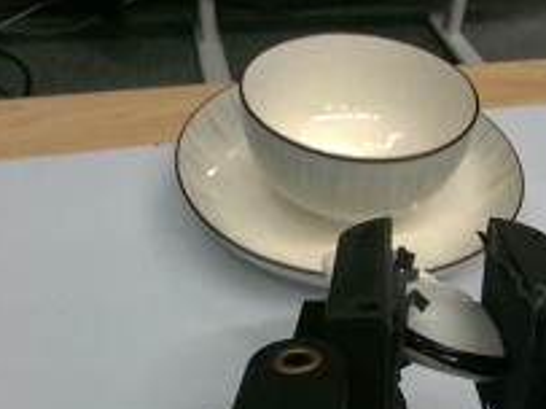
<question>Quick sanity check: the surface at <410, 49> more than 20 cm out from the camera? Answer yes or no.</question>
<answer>Yes</answer>
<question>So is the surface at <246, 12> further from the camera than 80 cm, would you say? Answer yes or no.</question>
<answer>Yes</answer>
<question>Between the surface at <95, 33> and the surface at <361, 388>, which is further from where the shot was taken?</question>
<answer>surface at <95, 33></answer>
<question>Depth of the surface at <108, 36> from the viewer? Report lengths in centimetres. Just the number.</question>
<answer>180.5</answer>
